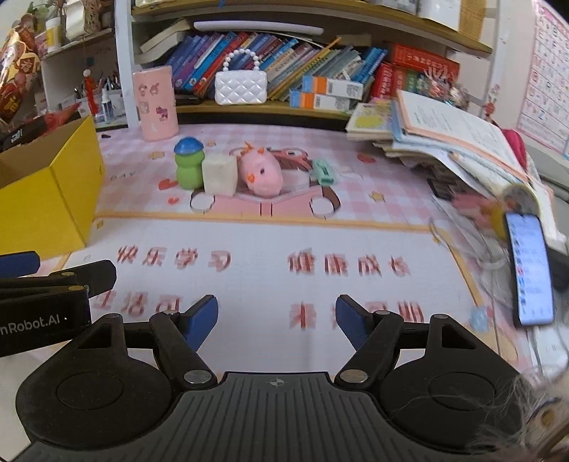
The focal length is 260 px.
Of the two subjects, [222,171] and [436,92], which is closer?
[222,171]

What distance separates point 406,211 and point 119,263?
0.387 metres

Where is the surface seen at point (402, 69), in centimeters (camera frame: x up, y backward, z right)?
(46.6, -56.8, 35.0)

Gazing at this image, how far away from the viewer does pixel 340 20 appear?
0.521 metres

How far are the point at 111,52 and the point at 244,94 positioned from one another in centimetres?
66.3

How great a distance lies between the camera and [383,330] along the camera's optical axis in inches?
3.10

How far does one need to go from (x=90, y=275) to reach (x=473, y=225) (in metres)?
0.475

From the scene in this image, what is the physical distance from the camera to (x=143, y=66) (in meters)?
0.534

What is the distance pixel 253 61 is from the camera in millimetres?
556

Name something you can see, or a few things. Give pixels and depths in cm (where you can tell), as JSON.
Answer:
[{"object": "lit phone", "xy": [530, 270]}, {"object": "mint clip", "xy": [323, 171], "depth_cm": 39.6}, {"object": "pink plush", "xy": [262, 175], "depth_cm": 34.1}, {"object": "blue cap", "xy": [188, 145], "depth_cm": 33.0}, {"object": "open yellow box", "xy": [50, 192], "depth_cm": 21.1}, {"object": "white cube", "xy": [219, 175], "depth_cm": 34.0}]

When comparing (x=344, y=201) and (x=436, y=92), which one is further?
(x=436, y=92)

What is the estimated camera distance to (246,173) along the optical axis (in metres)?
0.350

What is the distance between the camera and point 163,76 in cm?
43.7

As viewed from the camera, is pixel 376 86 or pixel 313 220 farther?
pixel 376 86

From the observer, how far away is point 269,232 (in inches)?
12.28

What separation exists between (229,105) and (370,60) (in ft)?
1.238

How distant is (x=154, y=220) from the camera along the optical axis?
0.320 metres

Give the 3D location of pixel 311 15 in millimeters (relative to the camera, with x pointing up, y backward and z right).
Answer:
(582, -512, 93)
